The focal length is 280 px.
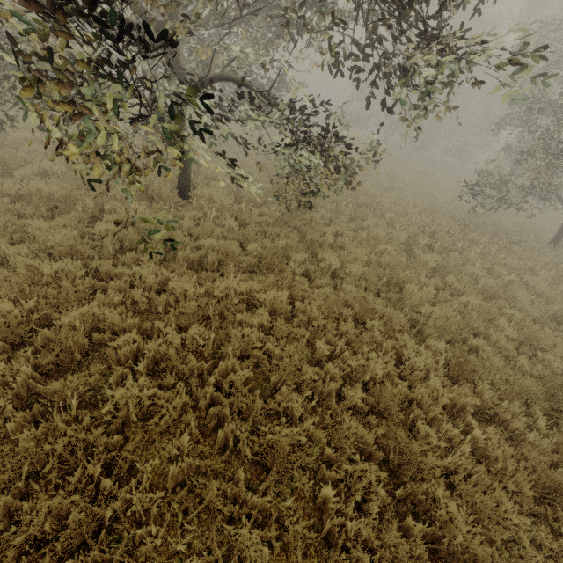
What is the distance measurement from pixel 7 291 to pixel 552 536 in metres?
8.13

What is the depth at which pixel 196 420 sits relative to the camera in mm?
3646

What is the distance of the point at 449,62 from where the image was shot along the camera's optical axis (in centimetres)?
471

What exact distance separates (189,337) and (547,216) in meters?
27.7

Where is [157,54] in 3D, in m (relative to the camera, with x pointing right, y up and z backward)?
(-1.10, 2.02, -2.52)

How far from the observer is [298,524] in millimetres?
2863

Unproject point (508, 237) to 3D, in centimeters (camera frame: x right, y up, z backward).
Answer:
(1075, 206, -1331)

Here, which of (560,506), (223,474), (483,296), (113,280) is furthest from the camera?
(483,296)

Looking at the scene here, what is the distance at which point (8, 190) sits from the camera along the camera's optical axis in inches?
262

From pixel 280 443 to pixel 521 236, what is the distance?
1485 centimetres

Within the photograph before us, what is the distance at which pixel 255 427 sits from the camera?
3.68 m

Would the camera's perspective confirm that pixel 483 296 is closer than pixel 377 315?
No

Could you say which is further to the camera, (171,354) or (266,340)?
(266,340)

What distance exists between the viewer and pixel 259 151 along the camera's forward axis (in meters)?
16.4

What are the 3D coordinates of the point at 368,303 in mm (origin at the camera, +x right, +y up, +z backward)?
(1823, -472, -5922)

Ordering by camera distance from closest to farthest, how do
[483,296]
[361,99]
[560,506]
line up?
[560,506], [483,296], [361,99]

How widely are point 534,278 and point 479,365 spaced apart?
660 cm

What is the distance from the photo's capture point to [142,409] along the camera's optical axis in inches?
140

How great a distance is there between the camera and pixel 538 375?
543cm

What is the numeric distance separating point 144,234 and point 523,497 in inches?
328

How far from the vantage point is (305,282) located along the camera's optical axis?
6.52 m

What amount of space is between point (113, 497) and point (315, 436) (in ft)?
7.92

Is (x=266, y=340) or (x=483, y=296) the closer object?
(x=266, y=340)
